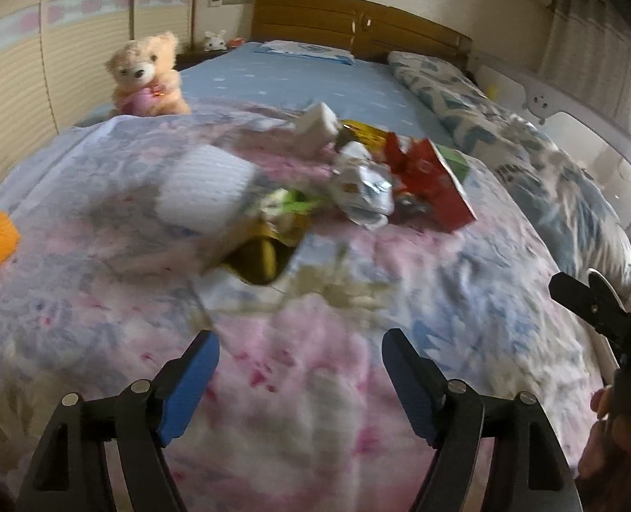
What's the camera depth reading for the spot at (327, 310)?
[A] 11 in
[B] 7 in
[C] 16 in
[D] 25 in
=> B
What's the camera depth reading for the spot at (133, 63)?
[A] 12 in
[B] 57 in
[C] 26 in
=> A
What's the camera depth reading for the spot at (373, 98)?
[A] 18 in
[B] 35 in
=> B
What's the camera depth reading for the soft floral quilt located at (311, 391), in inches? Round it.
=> 5 in.
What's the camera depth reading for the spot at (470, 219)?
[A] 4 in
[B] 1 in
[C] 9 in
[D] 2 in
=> C
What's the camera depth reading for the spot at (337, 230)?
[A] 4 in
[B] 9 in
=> B
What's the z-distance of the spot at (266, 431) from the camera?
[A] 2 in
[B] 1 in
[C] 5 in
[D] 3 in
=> C
